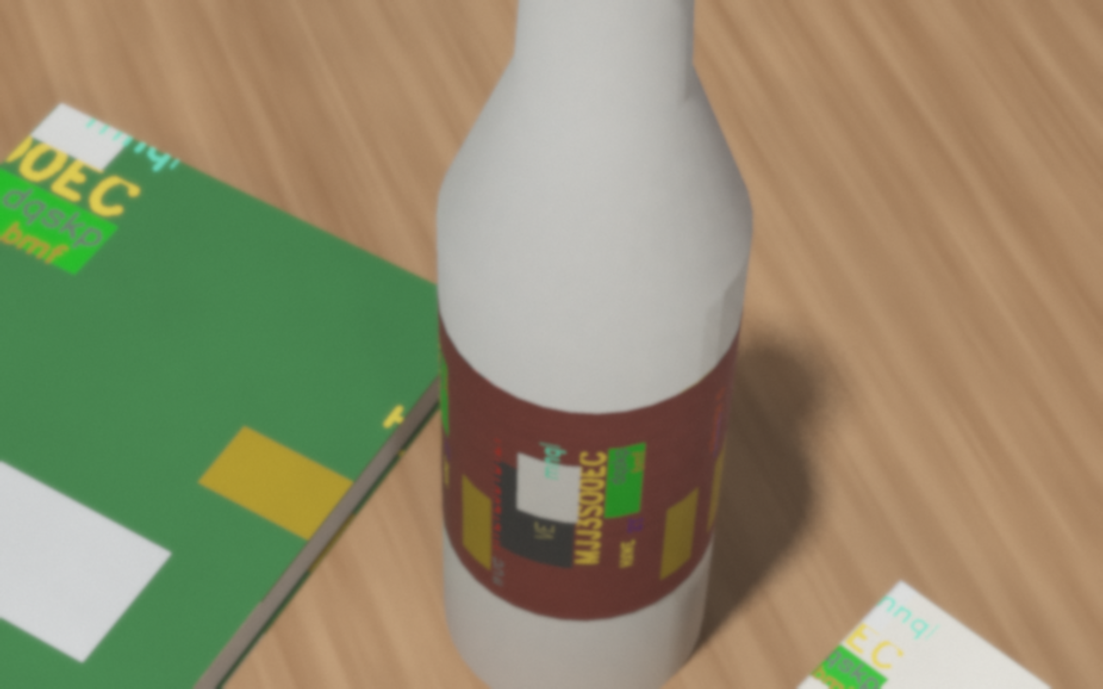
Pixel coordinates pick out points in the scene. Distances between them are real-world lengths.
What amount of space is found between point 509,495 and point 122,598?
11.0 centimetres

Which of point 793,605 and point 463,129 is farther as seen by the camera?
point 463,129

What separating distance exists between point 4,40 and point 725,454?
233 mm

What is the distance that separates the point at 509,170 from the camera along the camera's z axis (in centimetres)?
46.2

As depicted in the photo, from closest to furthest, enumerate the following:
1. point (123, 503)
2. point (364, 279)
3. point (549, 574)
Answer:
point (549, 574)
point (123, 503)
point (364, 279)

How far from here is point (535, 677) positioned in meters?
0.571

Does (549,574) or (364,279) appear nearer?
(549,574)

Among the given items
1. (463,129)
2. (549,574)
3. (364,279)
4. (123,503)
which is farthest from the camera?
(463,129)

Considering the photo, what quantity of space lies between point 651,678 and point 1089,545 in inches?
4.46

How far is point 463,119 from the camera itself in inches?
27.21

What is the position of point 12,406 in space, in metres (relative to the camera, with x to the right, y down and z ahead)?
(-0.127, 0.015, 0.612)

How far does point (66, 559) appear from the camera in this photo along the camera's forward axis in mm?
586

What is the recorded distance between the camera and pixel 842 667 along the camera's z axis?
0.517 meters

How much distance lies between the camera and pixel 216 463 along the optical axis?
1.980 ft

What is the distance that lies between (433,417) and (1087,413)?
0.160 m

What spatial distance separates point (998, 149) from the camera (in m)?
0.689

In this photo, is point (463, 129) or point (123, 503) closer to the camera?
point (123, 503)

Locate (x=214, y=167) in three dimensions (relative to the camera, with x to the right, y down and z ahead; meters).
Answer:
(-0.088, -0.046, 0.679)

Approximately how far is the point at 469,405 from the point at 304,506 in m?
0.101

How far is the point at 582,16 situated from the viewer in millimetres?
430

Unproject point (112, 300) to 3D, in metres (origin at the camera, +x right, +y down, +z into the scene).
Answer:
(-0.107, -0.011, 0.632)

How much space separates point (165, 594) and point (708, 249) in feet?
0.573

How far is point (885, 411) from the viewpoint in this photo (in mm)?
635
